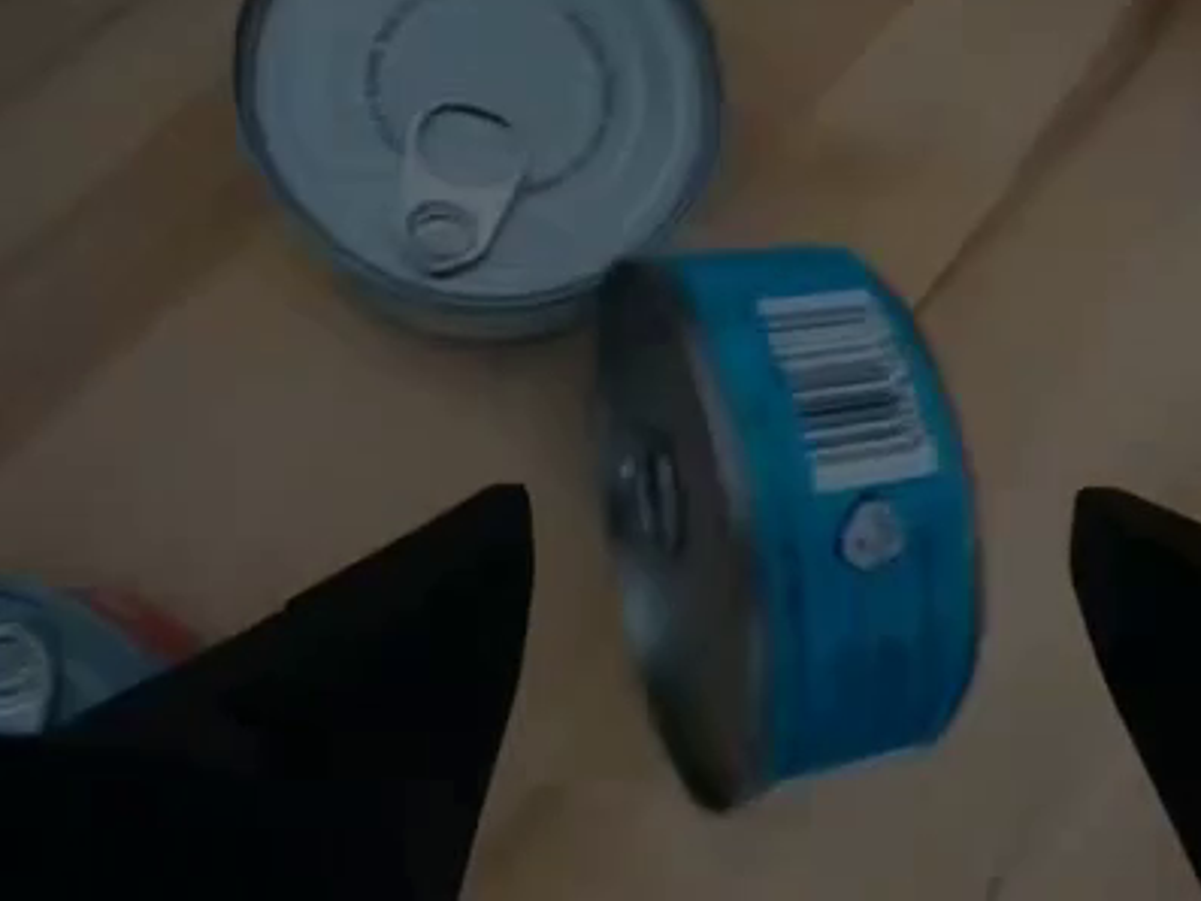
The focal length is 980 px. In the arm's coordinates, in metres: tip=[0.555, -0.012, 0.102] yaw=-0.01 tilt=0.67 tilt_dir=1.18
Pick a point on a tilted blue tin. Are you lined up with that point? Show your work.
Tilted blue tin: pixel (794, 524)
Going straight down, the gripper lands at: (792, 543)
Gap right in the picture ≈ 0.000 m
Gap up in the picture ≈ 0.002 m
Picture right, in the arm's axes = (cos(yaw), sin(yaw)) = (cos(-0.01), sin(-0.01)) = (1.000, -0.010)
Picture up, in the arm's axes = (-sin(yaw), cos(yaw)) = (0.010, 1.000)
Move = gap right · picture right + gap up · picture up = 0.000 · (1.000, -0.010) + 0.002 · (0.010, 1.000) = (0.000, 0.002) m
Target = tip + move = (0.555, -0.012) + (0.000, 0.002) = (0.555, -0.010) m
Length of the move = √(0.000² + 0.002²) = 0.002 m
Lined up (within 0.02 m)? 0.002 < 0.02, so yes
